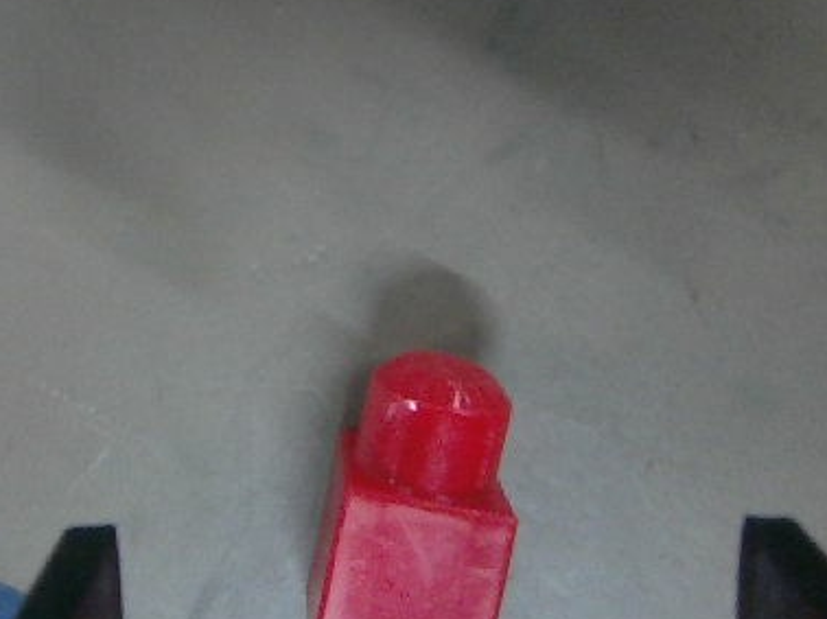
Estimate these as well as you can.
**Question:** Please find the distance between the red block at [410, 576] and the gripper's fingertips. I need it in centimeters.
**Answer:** 1.7

